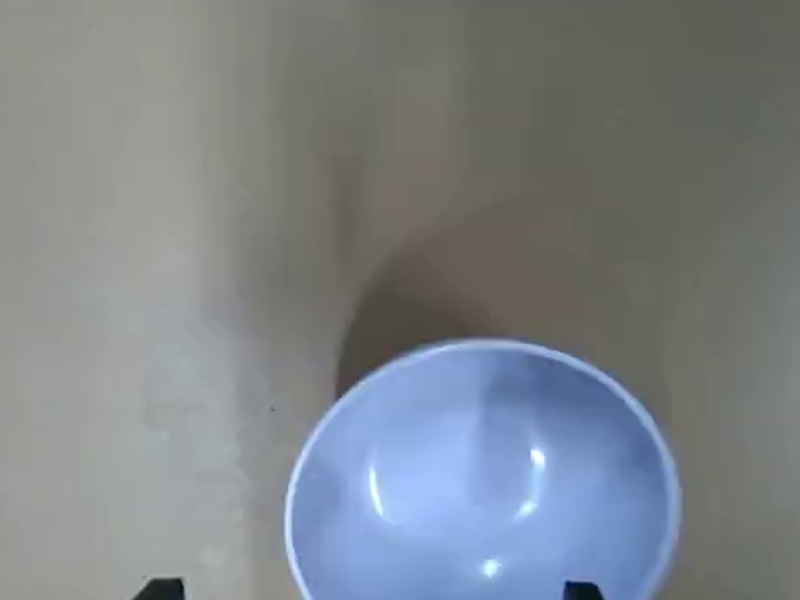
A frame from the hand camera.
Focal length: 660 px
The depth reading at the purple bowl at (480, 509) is 11 in.
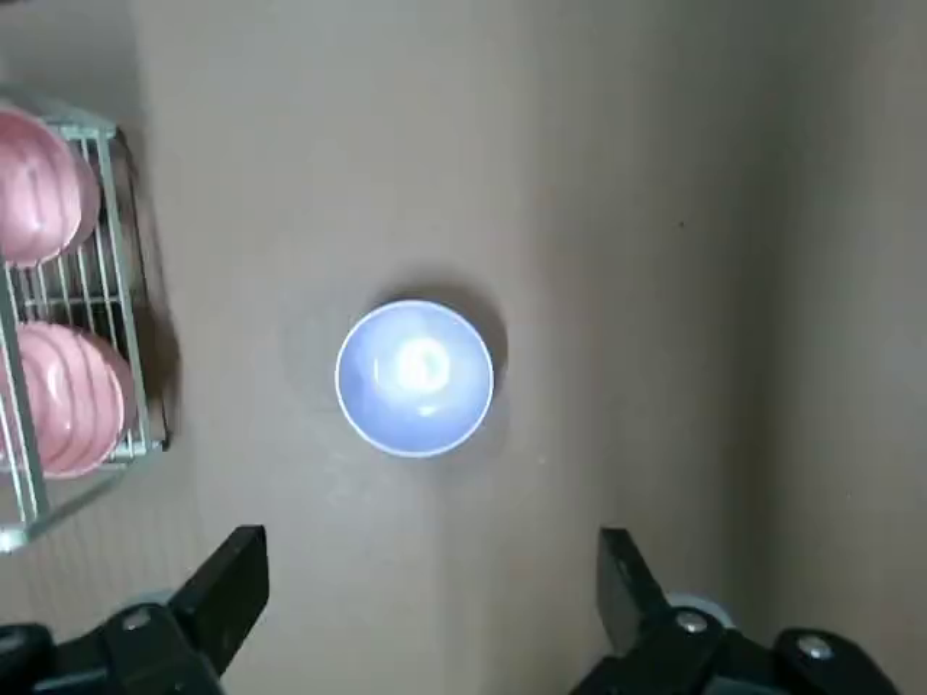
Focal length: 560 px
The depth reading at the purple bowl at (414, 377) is 21 in.
